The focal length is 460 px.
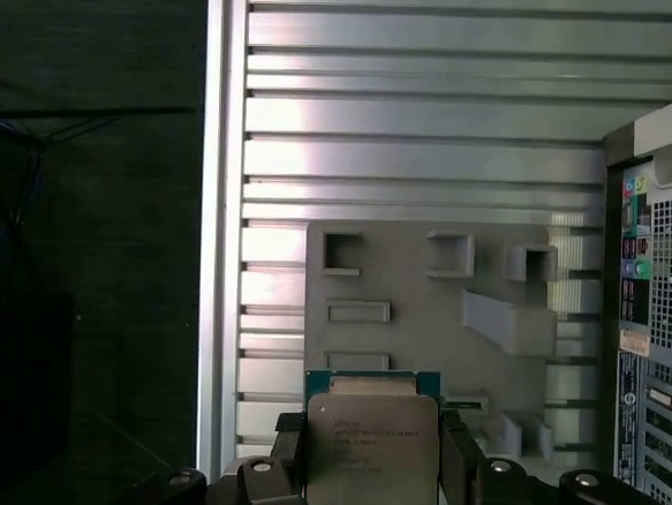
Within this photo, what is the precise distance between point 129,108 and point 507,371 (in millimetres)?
1168

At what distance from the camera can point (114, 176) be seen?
1.285 metres

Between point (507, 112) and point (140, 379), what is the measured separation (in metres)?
1.206

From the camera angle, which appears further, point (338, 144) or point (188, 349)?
point (188, 349)

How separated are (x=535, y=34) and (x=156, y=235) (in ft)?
3.646

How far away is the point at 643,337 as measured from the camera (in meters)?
0.362

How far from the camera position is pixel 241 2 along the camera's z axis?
0.422 m

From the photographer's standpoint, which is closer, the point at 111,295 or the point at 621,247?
the point at 621,247

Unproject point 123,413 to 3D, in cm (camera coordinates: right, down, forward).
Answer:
(-58.9, 44.6, 127.1)

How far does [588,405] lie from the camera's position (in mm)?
413

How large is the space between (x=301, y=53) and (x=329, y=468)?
37.5 centimetres

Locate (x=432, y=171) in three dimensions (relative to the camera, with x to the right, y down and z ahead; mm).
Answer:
(89, -74, 418)

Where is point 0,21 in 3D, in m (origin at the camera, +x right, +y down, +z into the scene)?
(-0.949, -0.654, 1.296)

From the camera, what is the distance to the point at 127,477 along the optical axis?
4.166 ft

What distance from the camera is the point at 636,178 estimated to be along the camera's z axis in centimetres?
37.7

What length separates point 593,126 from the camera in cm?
41.3

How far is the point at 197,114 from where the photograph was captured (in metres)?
1.272

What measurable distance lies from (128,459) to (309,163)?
1207mm

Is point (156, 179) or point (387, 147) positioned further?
point (156, 179)

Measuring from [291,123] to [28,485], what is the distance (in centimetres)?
141.4

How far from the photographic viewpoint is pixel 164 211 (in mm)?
1277
